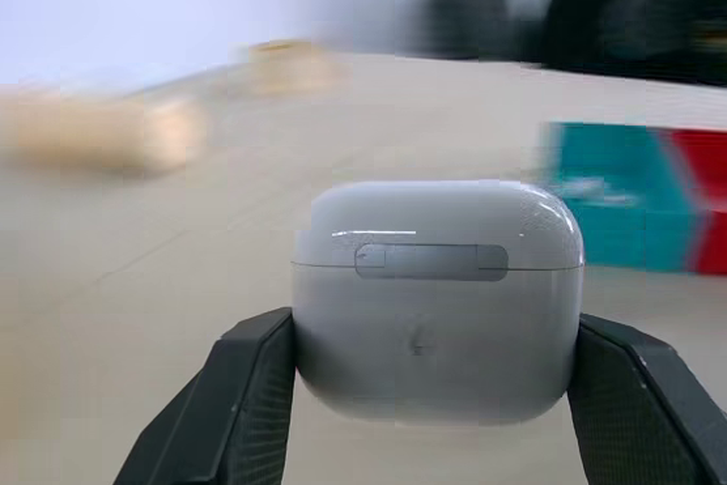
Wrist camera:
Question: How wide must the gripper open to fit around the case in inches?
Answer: about 2.0 inches

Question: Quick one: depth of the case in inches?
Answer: about 3.5 inches

